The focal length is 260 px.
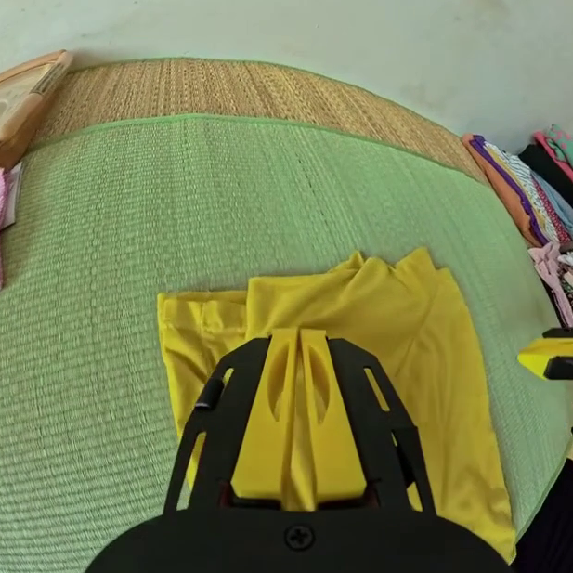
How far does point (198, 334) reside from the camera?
0.620ft

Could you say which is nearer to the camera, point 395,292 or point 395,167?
point 395,292

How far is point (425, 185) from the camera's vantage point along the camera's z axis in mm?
462

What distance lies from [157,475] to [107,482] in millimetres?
42

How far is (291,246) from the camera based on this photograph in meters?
0.275

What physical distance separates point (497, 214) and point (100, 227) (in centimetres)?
86.1

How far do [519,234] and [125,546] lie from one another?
98.9cm

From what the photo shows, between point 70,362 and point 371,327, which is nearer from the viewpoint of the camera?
point 70,362

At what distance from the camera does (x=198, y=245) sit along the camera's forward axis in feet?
0.799

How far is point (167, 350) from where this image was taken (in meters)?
0.180

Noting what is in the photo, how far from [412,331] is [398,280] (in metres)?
0.060

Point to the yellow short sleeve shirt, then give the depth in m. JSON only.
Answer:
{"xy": [427, 370], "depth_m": 0.246}

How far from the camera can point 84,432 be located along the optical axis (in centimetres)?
14.1

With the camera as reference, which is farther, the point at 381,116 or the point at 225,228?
the point at 381,116

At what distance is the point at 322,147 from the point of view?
1.268 feet

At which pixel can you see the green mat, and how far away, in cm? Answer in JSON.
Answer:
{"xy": [128, 257], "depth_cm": 21.7}

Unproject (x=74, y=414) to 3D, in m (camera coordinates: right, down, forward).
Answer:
(-0.165, 0.087, 0.145)

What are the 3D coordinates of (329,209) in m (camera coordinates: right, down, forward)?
(0.052, -0.097, 0.322)

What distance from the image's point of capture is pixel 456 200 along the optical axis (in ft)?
1.628
